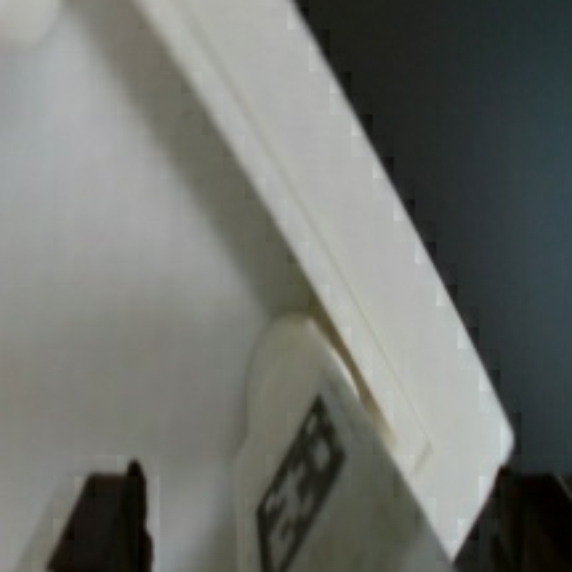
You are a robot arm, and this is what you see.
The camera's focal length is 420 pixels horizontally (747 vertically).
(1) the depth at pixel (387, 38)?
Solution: About 14.1 cm from the camera.
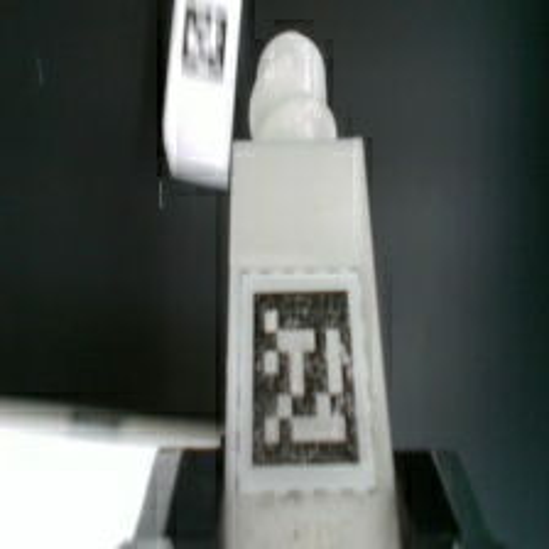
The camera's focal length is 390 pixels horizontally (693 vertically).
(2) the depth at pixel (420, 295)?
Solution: About 22.0 cm from the camera.
